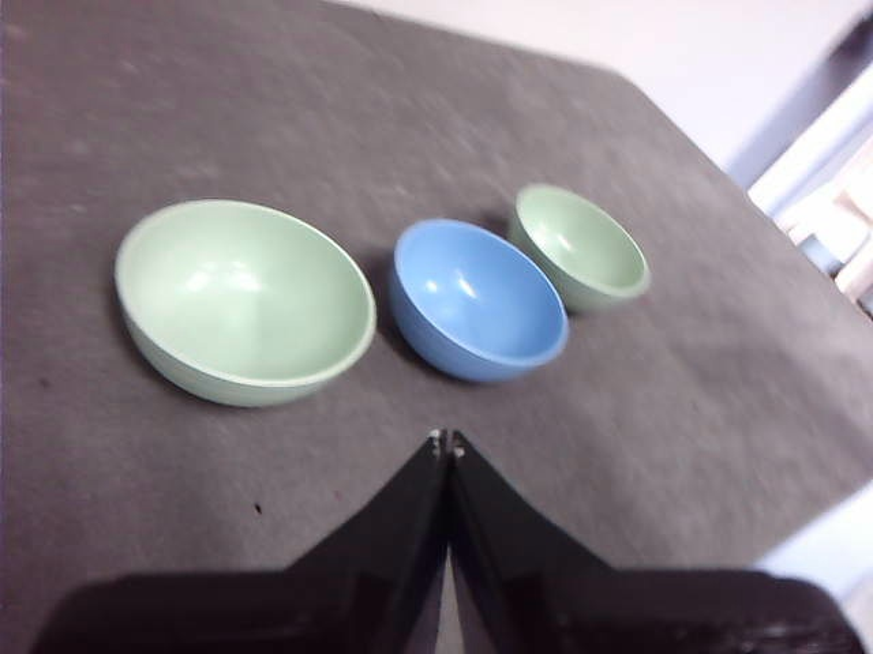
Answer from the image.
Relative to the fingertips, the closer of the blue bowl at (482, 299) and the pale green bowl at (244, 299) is the pale green bowl.
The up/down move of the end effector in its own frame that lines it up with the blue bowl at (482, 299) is 82 mm down.
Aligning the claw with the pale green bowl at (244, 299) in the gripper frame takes 130 mm to the left and 51 mm down.
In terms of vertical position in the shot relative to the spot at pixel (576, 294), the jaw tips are further down.
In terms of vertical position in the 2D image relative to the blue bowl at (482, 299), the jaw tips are further down.
